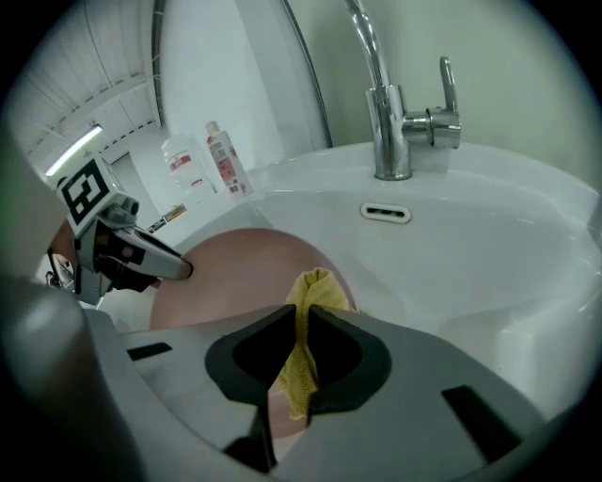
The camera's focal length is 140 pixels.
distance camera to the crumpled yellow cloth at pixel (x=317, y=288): 4.5 in
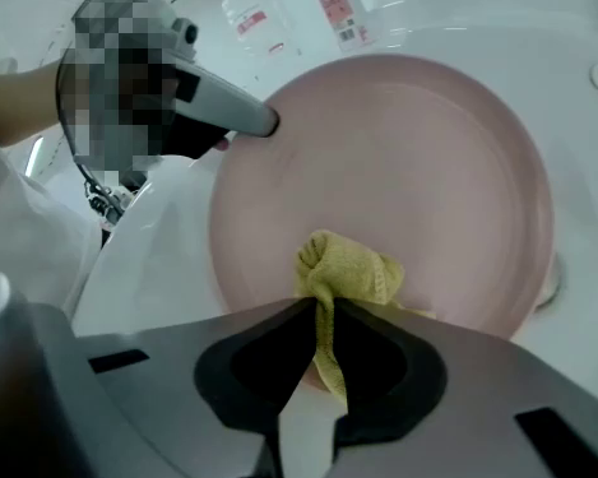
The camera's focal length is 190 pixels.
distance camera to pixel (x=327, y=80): 4.5 in
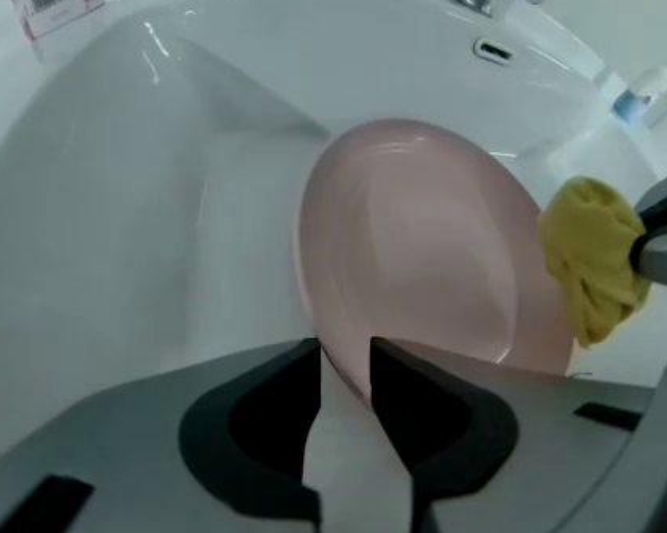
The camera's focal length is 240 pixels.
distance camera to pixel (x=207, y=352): 5.6 in
